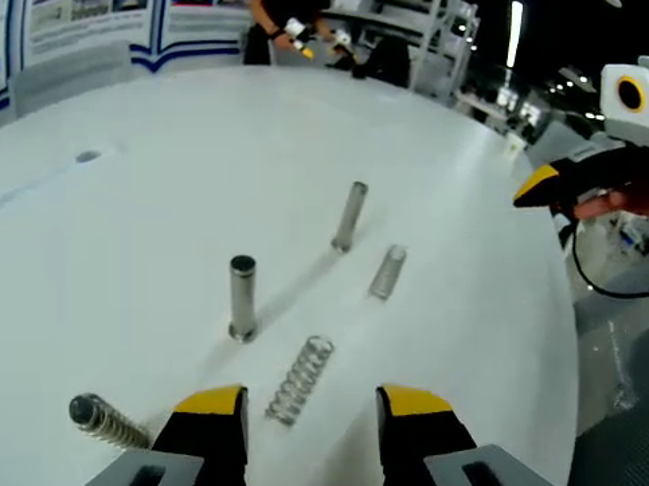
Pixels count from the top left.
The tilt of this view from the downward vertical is 51 degrees.
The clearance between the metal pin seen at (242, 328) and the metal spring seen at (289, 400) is 2.7cm.
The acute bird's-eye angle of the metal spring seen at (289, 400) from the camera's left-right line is 66 degrees.
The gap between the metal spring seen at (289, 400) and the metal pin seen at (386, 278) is 5.3cm.
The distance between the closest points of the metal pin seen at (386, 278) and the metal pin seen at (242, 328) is 8.7cm.
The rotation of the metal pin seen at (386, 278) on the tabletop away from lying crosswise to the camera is 64 degrees.
